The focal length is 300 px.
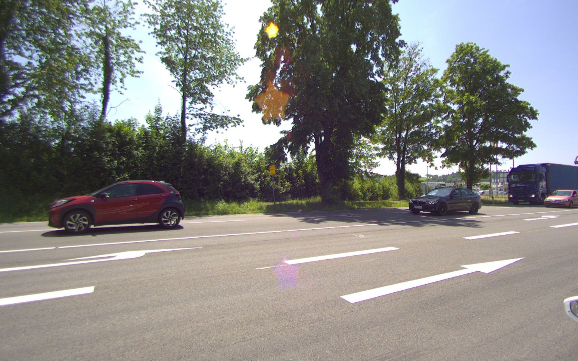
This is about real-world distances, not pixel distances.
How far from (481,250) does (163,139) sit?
68.3 ft

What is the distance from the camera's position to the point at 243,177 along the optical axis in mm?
22188

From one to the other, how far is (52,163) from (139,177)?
4335mm

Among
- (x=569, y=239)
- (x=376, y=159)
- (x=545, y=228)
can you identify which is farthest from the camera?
(x=376, y=159)

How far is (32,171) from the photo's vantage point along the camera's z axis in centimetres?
1531

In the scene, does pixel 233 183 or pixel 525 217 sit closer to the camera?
pixel 525 217

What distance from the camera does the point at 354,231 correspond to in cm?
903

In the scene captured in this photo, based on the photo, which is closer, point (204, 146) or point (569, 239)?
point (569, 239)

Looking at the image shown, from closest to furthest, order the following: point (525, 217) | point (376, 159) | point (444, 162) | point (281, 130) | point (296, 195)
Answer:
point (525, 217) → point (281, 130) → point (296, 195) → point (376, 159) → point (444, 162)

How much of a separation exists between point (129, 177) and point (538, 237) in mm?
19676

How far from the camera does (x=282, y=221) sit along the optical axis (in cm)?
1142

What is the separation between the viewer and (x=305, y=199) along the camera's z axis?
912 inches

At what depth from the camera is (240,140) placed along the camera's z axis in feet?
84.6

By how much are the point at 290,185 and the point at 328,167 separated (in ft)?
17.3

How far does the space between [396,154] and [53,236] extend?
1396 inches

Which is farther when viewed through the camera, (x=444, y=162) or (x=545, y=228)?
(x=444, y=162)

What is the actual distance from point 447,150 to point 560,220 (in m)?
21.3

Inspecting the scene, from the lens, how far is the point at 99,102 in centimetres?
2014

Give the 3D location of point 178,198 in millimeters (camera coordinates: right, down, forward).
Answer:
(-3697, 499, 9723)

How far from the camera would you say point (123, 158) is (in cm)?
1866

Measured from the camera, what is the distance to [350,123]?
2249 centimetres

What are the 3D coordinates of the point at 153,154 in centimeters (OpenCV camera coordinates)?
(-901, -180, 1937)

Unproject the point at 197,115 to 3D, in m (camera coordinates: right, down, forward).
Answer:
(-6.56, -4.56, 20.78)
